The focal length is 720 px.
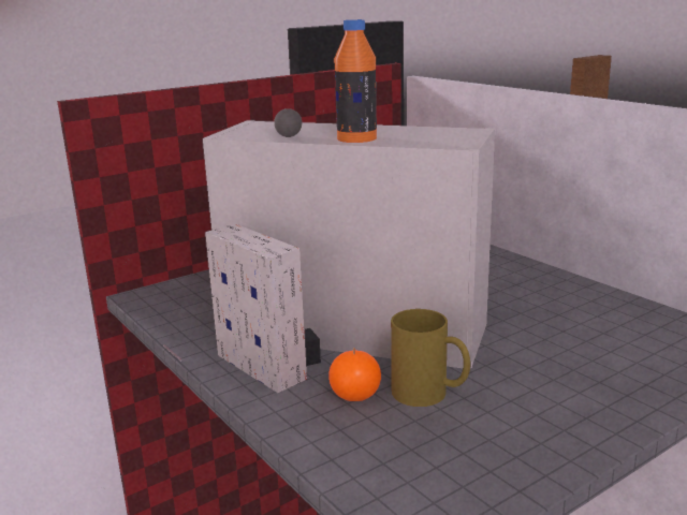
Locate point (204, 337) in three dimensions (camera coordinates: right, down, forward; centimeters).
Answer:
(-23.7, 13.6, 123.6)

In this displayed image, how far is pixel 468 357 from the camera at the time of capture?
0.99m

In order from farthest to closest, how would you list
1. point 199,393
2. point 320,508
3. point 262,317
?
point 199,393
point 262,317
point 320,508

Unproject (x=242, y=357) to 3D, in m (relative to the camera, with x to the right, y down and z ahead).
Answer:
(-0.156, 0.154, 1.113)

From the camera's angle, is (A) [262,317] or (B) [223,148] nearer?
(A) [262,317]

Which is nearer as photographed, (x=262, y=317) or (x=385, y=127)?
(x=262, y=317)

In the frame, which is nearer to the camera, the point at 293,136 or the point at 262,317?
the point at 262,317

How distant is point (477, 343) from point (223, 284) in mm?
408

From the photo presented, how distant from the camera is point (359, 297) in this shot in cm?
112.7

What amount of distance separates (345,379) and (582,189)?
0.67 meters

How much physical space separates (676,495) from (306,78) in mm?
1135

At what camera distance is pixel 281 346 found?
104.1cm

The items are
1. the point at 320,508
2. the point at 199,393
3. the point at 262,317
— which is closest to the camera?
the point at 320,508

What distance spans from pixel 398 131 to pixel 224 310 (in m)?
0.39

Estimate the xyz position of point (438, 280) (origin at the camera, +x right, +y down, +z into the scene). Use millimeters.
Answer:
(141, 34, 1073)

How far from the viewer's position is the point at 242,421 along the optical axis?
0.99m

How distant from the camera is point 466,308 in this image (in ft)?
3.52

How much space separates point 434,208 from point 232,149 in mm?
323

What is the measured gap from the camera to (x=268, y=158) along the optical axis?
1.09 meters

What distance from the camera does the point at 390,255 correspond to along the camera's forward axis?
3.557 ft

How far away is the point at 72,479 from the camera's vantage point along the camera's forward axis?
2.35 m

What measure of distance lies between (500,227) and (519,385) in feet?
1.94

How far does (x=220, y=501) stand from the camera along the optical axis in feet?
5.90
